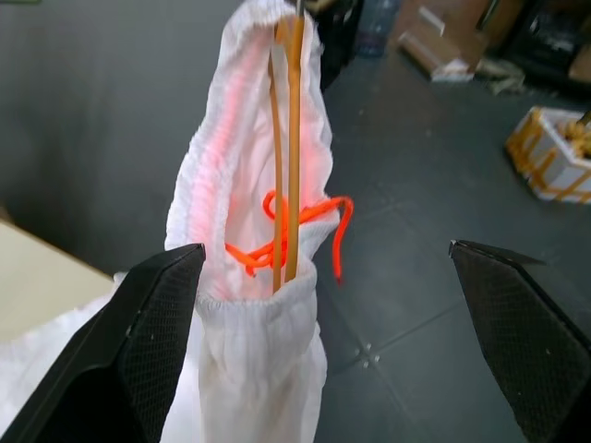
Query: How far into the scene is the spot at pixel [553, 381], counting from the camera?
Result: Somewhere near 6.4 cm.
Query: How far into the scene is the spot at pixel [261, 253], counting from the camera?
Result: Somewhere near 12.7 cm.
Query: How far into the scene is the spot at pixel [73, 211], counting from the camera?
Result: Somewhere near 94.3 cm.
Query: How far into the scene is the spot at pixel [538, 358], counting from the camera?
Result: Somewhere near 6.8 cm.
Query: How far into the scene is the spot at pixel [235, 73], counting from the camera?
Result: Somewhere near 14.2 cm.
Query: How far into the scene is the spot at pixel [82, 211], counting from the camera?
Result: Somewhere near 94.4 cm.
